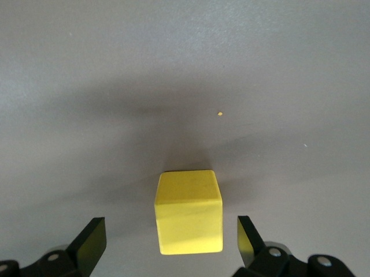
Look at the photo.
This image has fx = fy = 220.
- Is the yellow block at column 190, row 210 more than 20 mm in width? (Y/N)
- Y
